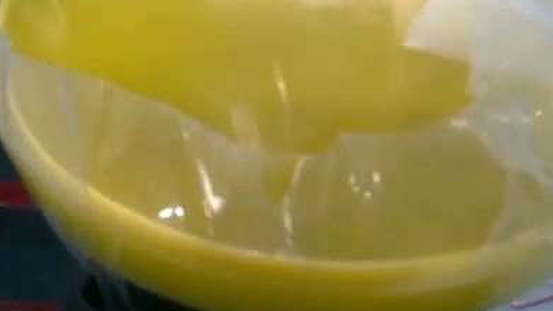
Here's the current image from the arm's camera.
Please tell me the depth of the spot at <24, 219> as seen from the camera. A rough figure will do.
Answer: Maybe 0.97m.
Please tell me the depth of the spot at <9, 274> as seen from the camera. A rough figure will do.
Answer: Maybe 0.91m.
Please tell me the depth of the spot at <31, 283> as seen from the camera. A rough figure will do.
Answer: Maybe 0.91m.
